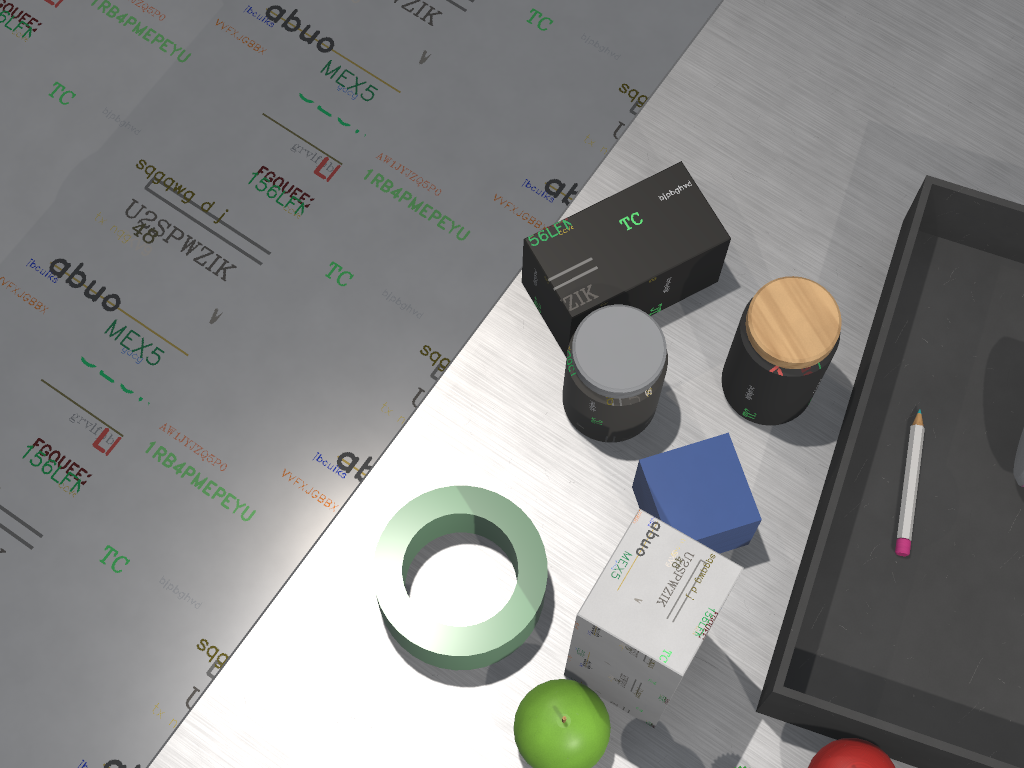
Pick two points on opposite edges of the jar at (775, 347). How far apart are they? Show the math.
True span ≈ 6.3 cm
Opposite edges: (737, 328), (824, 372)
Span in pixels = √((824 − 737)² + (372 − 328)²) = 97 px
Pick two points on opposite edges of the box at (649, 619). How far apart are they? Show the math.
True span ≈ 6.9 cm
Opposite edges: (593, 587), (699, 647)
Span in pixels = √((699 − 593)² + (647 − 587)²) = 122 px
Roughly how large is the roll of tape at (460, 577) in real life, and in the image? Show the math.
True span ≈ 12.0 cm
Opposite edges: (460, 486), (460, 669)
Span in pixels = 669 − 486 = 183 px
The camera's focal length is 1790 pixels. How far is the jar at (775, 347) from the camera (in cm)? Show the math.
Depth = focal length × true span ÷ span in pixels = 1790 × 6.3 ÷ 97 = 116.3 cm
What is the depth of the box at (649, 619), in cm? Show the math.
Depth = focal length × true span ÷ span in pixels = 1790 × 6.9 ÷ 122 = 101.2 cm
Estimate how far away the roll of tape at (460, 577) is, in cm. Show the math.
Depth = focal length × true span ÷ span in pixels = 1790 × 12.0 ÷ 183 = 117.4 cm
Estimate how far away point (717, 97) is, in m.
1.347
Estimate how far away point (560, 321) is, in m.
1.236
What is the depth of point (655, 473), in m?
1.180
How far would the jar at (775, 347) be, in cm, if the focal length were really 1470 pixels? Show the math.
Depth = focal length × true span ÷ span in pixels = 1470 × 6.3 ÷ 97 = 95.5 cm
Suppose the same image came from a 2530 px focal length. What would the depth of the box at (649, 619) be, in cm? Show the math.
Depth = focal length × true span ÷ span in pixels = 2530 × 6.9 ÷ 122 = 143.1 cm
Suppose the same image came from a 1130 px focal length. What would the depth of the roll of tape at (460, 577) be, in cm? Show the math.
Depth = focal length × true span ÷ span in pixels = 1130 × 12.0 ÷ 183 = 74.1 cm
